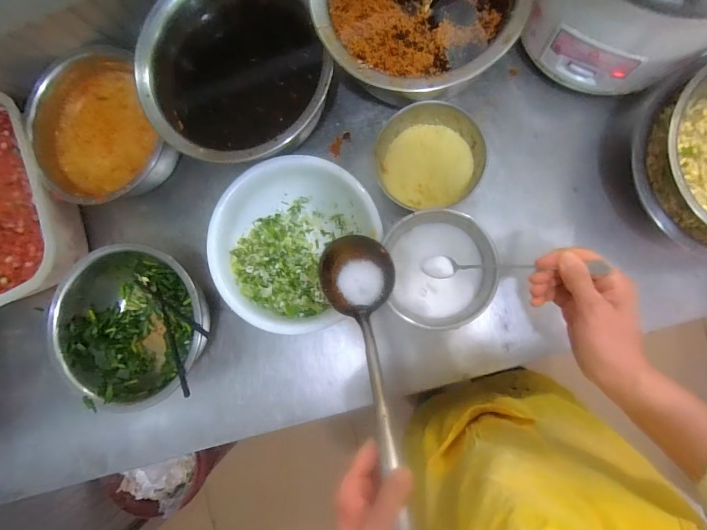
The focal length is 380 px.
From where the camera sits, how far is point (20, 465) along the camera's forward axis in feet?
2.261

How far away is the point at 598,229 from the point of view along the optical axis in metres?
0.565

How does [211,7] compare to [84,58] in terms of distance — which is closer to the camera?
[211,7]

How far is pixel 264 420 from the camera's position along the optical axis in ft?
1.975

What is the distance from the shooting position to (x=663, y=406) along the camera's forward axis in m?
0.329

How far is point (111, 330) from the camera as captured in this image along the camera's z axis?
24.37 inches

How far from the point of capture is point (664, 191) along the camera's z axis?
481 mm

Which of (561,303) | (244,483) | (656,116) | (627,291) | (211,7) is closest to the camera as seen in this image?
(627,291)

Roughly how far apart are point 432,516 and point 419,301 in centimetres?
25.9

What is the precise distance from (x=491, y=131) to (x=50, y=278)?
0.708 metres

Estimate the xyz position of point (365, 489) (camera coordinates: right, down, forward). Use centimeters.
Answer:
(1.1, 20.5, 34.8)

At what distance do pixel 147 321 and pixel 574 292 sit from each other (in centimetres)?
62.5

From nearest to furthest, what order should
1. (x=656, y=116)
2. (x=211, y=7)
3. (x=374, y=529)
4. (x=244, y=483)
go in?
1. (x=374, y=529)
2. (x=656, y=116)
3. (x=211, y=7)
4. (x=244, y=483)

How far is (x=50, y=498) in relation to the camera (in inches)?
36.12

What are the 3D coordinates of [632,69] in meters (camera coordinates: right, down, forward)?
(0.339, -0.238, 0.463)

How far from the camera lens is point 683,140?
1.550ft

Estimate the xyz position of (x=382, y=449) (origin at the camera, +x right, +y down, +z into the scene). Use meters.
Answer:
(0.028, 0.173, 0.358)

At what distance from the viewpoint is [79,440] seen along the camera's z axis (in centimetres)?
65.3

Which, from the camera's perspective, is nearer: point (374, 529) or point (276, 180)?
point (374, 529)

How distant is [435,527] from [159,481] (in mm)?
969

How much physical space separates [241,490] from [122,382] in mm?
1172

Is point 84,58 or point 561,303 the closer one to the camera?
point 561,303

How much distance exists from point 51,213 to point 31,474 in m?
0.472
